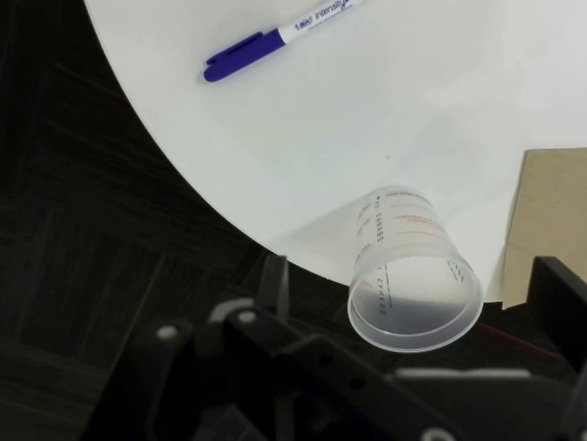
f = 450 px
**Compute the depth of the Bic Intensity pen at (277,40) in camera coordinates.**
31.1 centimetres.

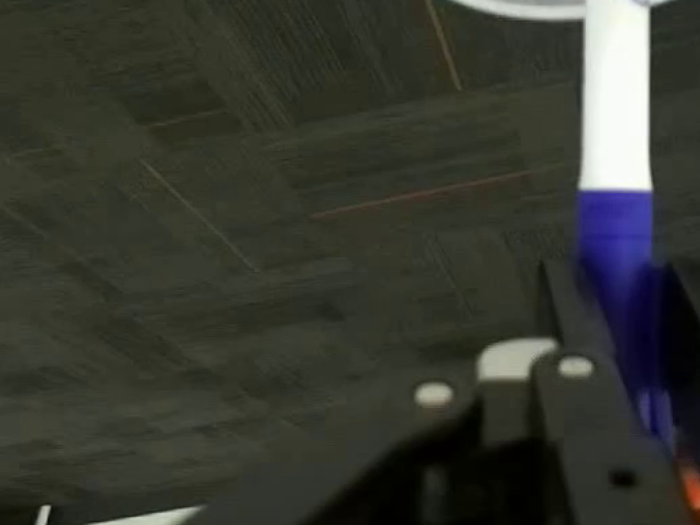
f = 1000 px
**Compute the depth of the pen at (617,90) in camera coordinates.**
16.0 centimetres.

